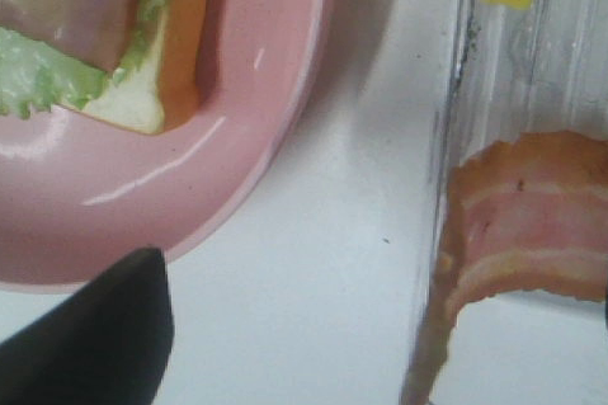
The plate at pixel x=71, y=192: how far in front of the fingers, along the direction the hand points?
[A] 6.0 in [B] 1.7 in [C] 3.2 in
C
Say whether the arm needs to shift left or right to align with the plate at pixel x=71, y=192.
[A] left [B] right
A
